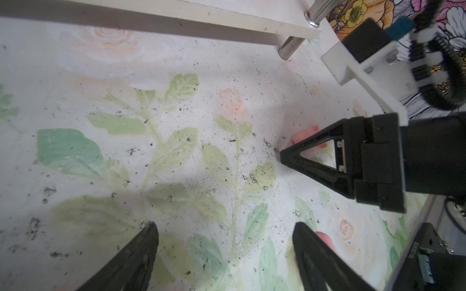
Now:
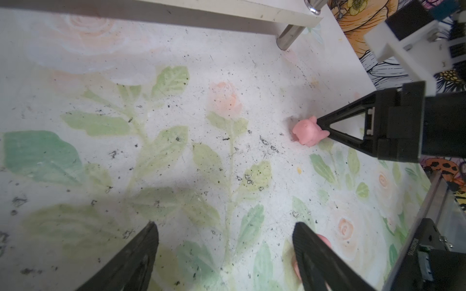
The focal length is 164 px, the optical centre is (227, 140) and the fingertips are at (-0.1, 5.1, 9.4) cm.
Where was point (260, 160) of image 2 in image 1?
[264, 161]
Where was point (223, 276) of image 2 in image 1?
[230, 268]
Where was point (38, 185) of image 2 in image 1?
[66, 177]
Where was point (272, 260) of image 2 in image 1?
[276, 256]
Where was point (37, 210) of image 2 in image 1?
[64, 200]
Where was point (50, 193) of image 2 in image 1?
[76, 185]
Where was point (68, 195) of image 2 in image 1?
[92, 187]
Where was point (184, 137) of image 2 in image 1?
[194, 138]
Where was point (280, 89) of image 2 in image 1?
[282, 95]
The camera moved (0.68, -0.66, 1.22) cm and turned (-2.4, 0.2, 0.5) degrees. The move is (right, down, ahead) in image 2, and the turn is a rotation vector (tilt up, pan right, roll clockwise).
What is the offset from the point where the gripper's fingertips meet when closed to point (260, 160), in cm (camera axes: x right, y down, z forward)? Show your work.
Match in image 1: (264, 161)
Lens distortion: small
Without the rotation = (264, 161) rotated by (2.4, -0.2, -0.5) degrees = (263, 154)
Disparity in y = 154 - 160 = -6 px, too small to triangulate
Estimated depth ≈ 19.2 cm
Right of the camera = (x - centre x) * depth / focal length = (260 - 227) * 19.2 / 164 = 3.9 cm
Down from the camera = (y - centre y) * depth / focal length = (160 - 140) * 19.2 / 164 = 2.3 cm
From the fingertips = (right, down, depth) - fingertips = (3.9, 2.3, 19.2) - (-0.1, 5.1, 9.4) = (4.0, -2.8, 9.8) cm
Would closing now pinch that exact spot? no
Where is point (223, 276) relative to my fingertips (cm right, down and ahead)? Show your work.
Match in image 1: (230, 268)
Lens distortion: small
Without the rotation = (230, 268) rotated by (2.4, -0.2, -0.5) degrees = (230, 257)
Disparity in y = 257 - 276 = -19 px
Pixels from centre = 257 - 140 = 117 px
Depth = (focal length * move down - pixels from centre * move ahead) / disparity = (164 * (-0.66) - 117 * 1.22) / (-19) = (-108.24 - 142.74) / (-19) = -250.98 / (-19) = 13.2 cm
Right of the camera ≈ -0.3 cm
Down from the camera ≈ 10.3 cm
From the fingertips = (right, down, depth) - fingertips = (-0.3, 10.3, 13.2) - (-0.1, 5.1, 9.4) = (-0.2, 5.2, 3.8) cm
Would closing now pinch that exact spot? no
